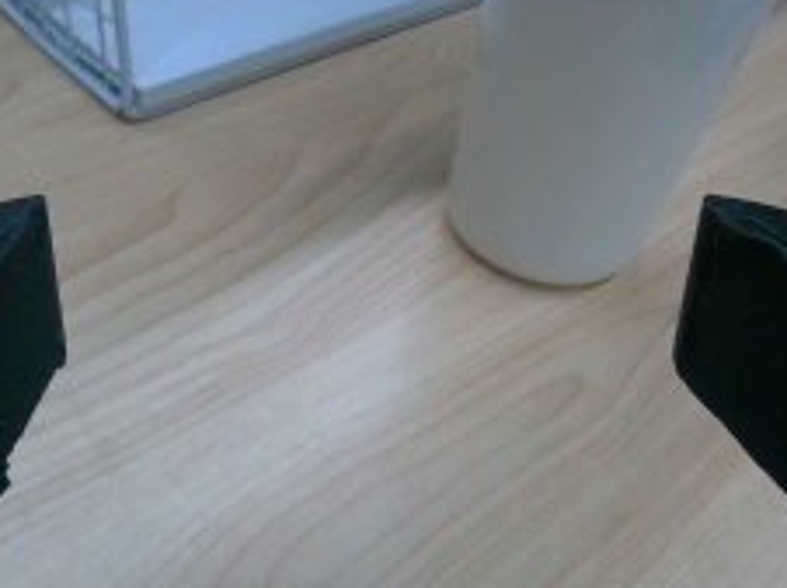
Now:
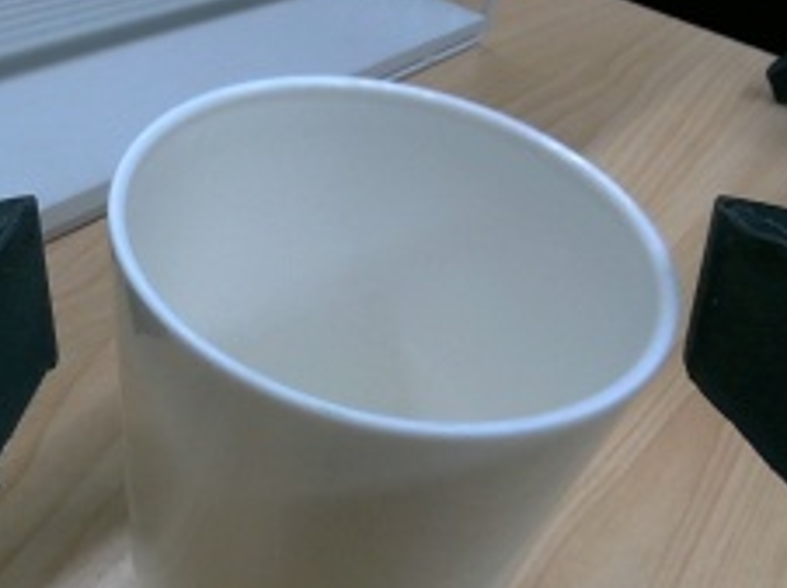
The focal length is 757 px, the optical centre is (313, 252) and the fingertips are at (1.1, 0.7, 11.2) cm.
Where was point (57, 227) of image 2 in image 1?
[368, 32]
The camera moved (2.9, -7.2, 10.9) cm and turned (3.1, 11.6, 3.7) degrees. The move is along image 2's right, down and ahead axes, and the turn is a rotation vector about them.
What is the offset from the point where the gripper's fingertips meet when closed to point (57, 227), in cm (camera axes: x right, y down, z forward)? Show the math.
Match in image 1: (368, 32)
Lens distortion: small
With the camera's turn undone = (368, 32) rotated by (-3.1, -11.6, -3.7) degrees = (201, 76)
Parallax in y = 76 − 227 = -151 px
Pixels from centre = 76 − 252 = -176 px
Depth = (focal length × move down − pixels from centre × move ahead) / parallax = (757 × (-7.2) − (-176) × 10.9) / (-151) = (-5450.4 − (-1918.4)) / (-151) = -3532 / (-151) = 23.4 cm
Right of the camera = (x − centre x) × depth / focal length = (57 − 313) × 23.4 / 757 = -7.9 cm
Down from the camera = (y − centre y) × depth / focal length = (227 − 252) × 23.4 / 757 = -0.8 cm
From the fingertips = (right, down, depth) − fingertips = (-7.9, -0.8, 23.4) − (1.1, 0.7, 11.2) = (-9.0, -1.5, 12.2) cm
Between the fingers? no
